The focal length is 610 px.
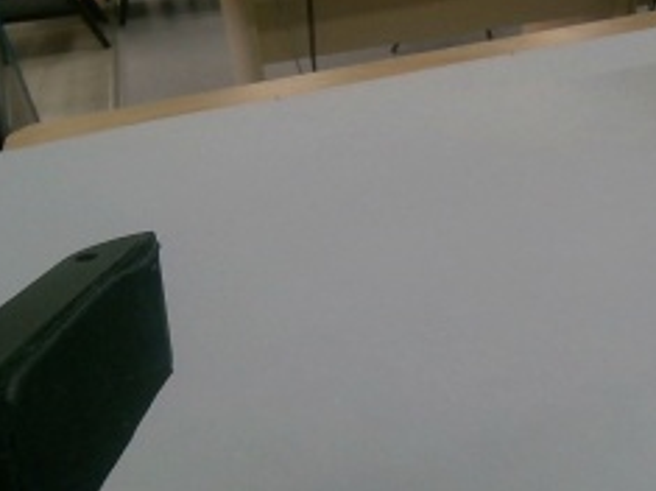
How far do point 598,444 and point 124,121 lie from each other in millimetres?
424

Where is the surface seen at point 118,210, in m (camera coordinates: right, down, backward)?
(-0.110, -0.019, -0.336)

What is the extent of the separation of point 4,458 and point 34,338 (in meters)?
0.01

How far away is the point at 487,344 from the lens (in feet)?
0.74

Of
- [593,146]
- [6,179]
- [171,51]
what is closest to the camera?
[593,146]

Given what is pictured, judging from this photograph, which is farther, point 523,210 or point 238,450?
point 523,210

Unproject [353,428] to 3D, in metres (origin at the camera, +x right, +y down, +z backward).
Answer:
(0.009, 0.061, -0.201)

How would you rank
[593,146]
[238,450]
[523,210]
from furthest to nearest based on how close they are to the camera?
1. [593,146]
2. [523,210]
3. [238,450]

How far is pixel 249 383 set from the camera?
223 mm

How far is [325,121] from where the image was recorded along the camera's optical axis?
411 millimetres

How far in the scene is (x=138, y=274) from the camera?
8.8cm

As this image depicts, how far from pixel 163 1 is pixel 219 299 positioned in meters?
4.05

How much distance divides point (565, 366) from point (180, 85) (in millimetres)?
2558

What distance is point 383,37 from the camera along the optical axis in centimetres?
168.6

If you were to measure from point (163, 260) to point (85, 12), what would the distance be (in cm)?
326.5

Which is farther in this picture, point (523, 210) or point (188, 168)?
point (188, 168)

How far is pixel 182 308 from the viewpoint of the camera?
26.3cm

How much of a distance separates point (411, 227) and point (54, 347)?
0.24 m

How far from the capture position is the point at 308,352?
233 mm

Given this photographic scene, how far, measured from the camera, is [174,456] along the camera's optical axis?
0.660ft

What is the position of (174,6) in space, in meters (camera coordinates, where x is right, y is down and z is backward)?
(-0.902, -1.421, -3.725)

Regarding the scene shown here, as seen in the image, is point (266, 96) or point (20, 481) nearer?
point (20, 481)

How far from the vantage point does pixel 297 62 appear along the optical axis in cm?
165.4
